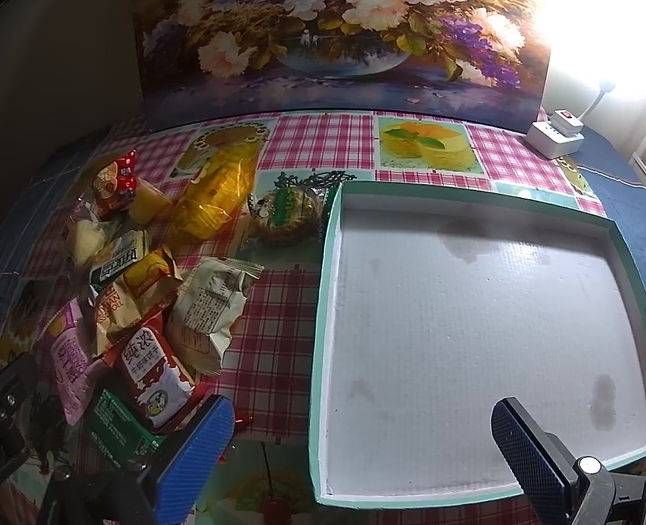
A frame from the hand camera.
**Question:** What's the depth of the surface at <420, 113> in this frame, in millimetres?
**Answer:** 371 mm.

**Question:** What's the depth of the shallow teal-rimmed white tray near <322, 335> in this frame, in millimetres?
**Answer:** 179 mm.

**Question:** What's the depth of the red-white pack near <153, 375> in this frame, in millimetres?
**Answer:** 172 mm.

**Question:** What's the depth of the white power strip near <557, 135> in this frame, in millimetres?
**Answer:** 302 mm.

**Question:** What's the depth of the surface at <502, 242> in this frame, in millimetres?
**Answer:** 237 mm.

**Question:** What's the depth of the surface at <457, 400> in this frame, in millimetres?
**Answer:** 167 mm.

